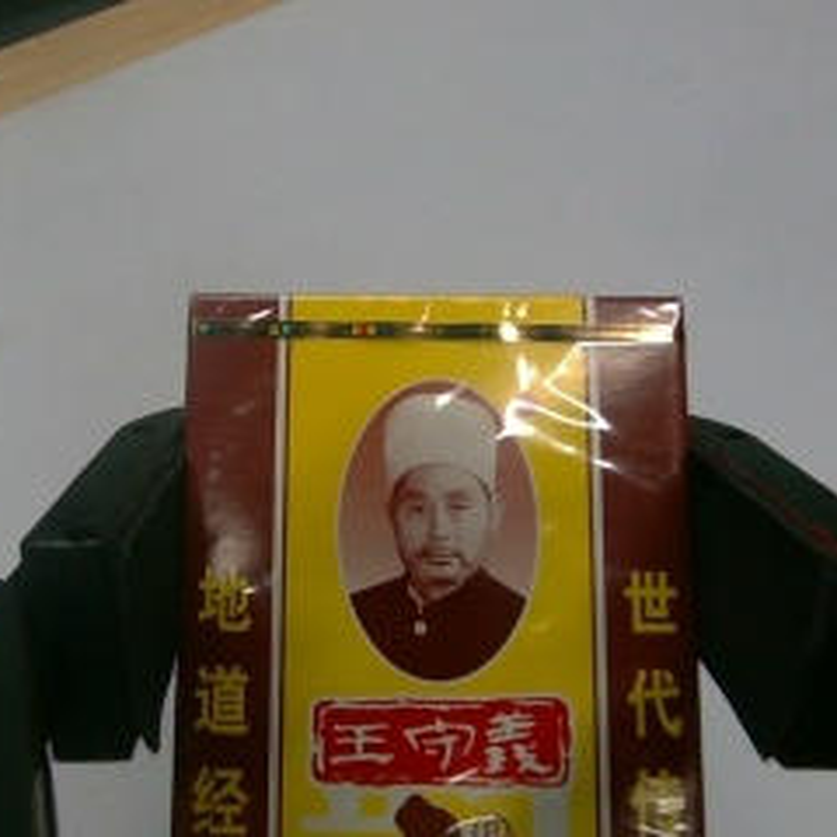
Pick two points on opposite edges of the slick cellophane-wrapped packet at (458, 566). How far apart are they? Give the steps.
Real span ≈ 5.6 cm
Edge pixels: (186, 566), (685, 566)
Apparent span = 685 - 186 = 499 px
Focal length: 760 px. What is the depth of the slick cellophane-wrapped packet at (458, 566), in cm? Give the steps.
Depth = focal length · real span / apparent span = 760 · 5.6 / 499 = 8.5 cm
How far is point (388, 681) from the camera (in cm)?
8.1
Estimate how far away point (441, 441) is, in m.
0.087
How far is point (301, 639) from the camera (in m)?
0.082
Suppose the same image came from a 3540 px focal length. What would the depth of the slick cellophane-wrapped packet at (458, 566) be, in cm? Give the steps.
Depth = focal length · real span / apparent span = 3540 · 5.6 / 499 = 39.7 cm
